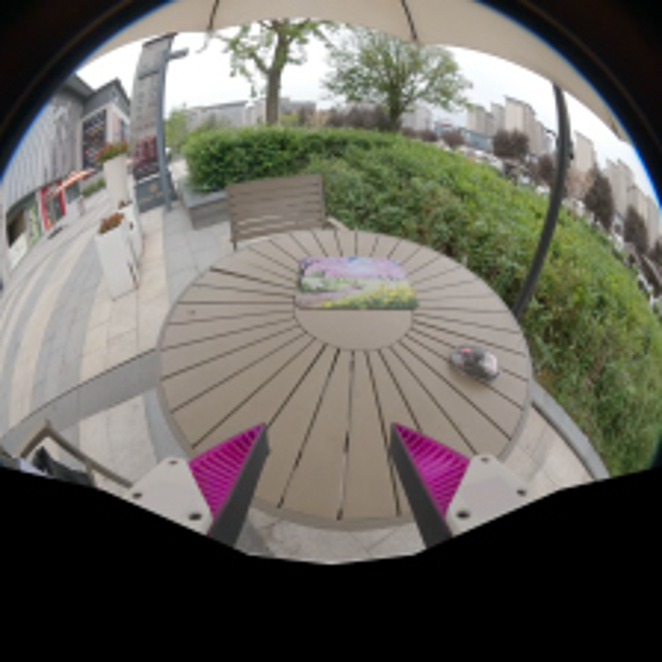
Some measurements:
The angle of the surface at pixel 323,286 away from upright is 90 deg.
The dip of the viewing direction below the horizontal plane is 44 deg.
